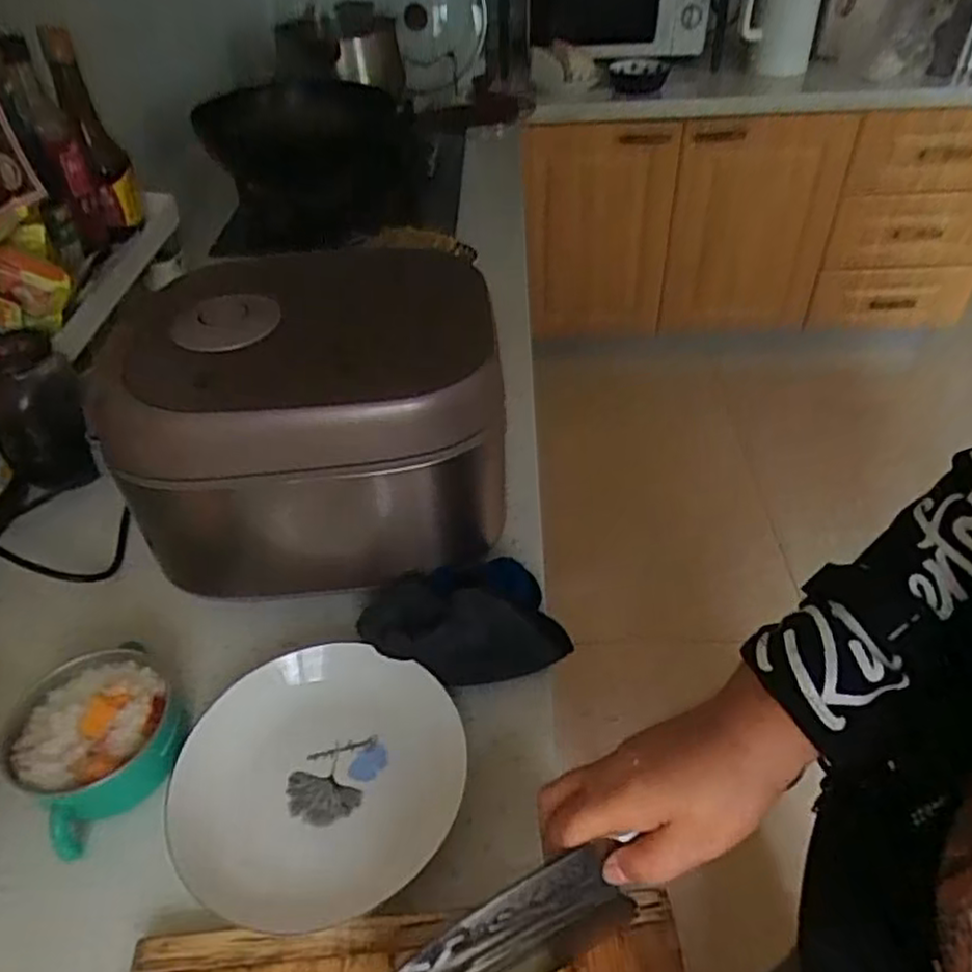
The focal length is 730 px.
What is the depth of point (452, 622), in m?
0.545
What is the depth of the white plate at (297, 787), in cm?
50.0
